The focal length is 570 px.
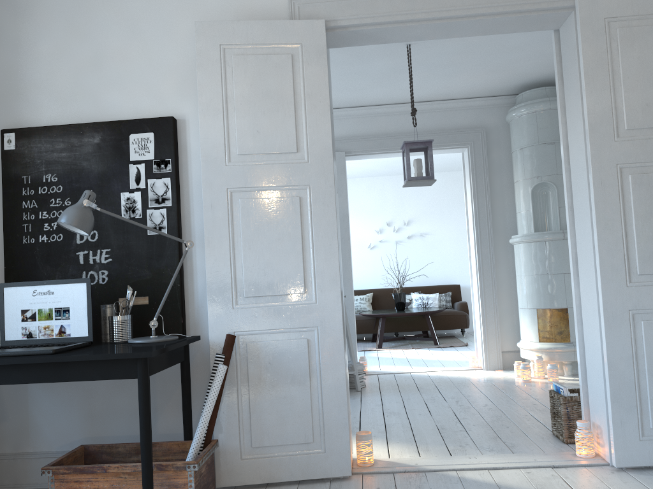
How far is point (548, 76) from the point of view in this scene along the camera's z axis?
5.35 metres

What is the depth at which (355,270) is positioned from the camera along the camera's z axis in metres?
9.93

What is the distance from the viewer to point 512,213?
5.87 m

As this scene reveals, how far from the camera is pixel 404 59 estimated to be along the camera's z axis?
15.5ft

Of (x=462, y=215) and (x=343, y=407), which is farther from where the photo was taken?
(x=462, y=215)

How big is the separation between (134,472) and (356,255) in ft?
25.5

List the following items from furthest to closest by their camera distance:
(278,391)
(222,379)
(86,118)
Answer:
(86,118)
(278,391)
(222,379)

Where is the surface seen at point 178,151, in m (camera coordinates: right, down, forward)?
(-0.79, -0.55, 3.02)

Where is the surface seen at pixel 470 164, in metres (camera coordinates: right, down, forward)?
(1.50, -0.94, 5.90)

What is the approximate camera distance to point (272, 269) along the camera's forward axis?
9.28 feet

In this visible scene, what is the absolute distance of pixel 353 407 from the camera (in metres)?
4.41

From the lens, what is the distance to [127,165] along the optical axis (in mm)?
2976

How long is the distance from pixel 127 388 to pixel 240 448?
2.31 feet

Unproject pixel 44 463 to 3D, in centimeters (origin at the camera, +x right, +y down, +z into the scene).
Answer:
(-148, 110, 297)

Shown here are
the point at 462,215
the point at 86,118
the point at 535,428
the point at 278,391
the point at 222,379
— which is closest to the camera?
the point at 222,379

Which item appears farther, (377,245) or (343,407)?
(377,245)

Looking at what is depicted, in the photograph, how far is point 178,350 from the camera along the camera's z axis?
8.71 ft

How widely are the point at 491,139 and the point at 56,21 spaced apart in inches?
168

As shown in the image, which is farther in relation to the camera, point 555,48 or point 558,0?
point 555,48

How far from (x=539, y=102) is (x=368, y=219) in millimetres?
4859

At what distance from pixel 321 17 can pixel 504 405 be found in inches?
118

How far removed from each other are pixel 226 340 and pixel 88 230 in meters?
0.80

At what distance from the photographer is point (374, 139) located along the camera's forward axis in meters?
5.95
